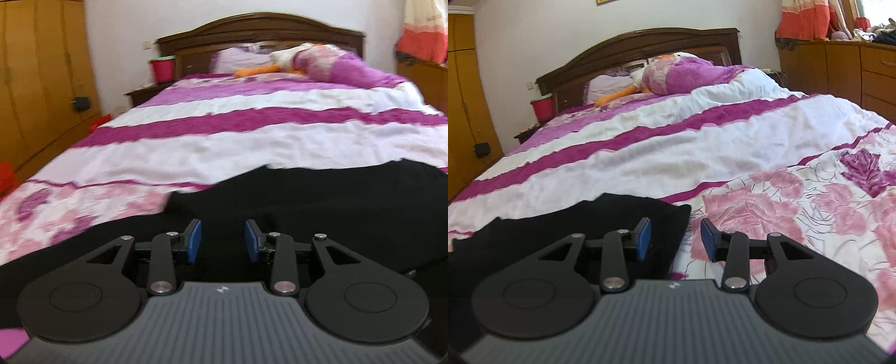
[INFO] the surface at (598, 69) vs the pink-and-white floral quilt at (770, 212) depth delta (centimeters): 153.0
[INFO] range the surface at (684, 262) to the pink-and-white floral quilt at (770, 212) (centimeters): 10.2
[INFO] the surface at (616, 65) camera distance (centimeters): 173.7
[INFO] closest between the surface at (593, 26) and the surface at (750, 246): surface at (750, 246)
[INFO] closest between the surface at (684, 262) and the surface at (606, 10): surface at (684, 262)
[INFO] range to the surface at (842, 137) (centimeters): 29.2
